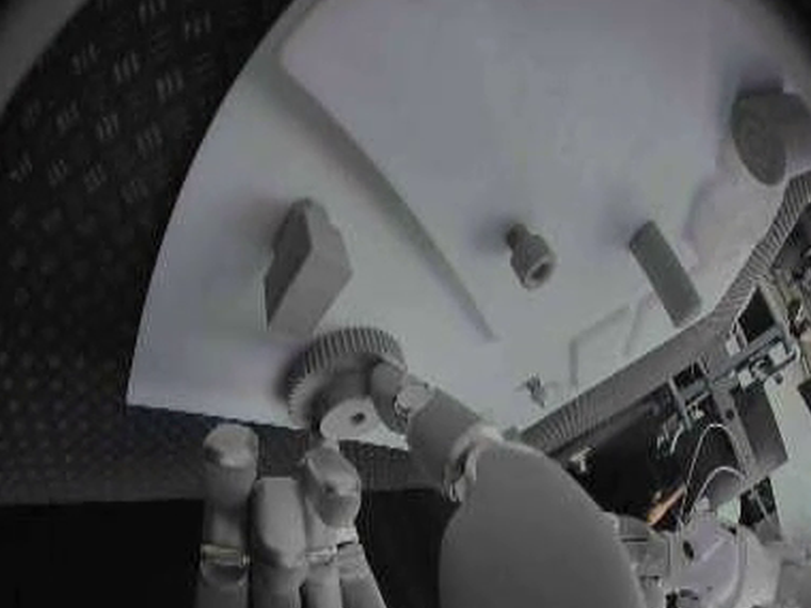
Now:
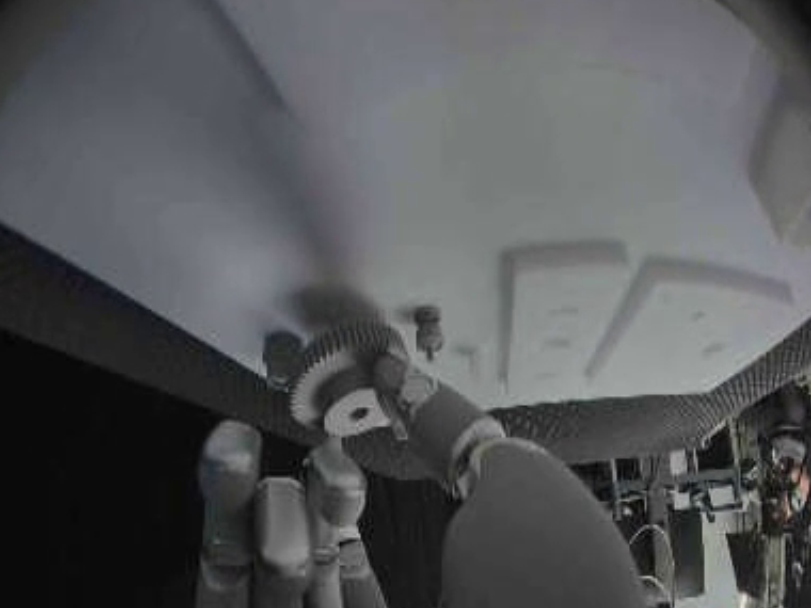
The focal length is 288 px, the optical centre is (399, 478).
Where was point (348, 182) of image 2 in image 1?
[511, 347]
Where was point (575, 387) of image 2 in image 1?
[622, 362]
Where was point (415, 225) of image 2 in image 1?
[536, 348]
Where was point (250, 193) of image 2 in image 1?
[465, 367]
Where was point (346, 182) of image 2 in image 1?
[510, 347]
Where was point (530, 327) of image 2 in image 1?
[590, 355]
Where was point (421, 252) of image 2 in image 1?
[537, 355]
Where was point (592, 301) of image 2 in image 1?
[621, 328]
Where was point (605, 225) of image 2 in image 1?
[621, 303]
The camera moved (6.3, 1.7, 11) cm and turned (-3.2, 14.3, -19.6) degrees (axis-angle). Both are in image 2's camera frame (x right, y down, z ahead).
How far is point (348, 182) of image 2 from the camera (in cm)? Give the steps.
Match in image 1: (511, 347)
Lens distortion: too large to triangulate
Estimated depth ≈ 6.9 cm
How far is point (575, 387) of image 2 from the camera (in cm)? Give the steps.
Match in image 1: (622, 362)
Lens distortion: too large to triangulate
Estimated depth ≈ 20.3 cm
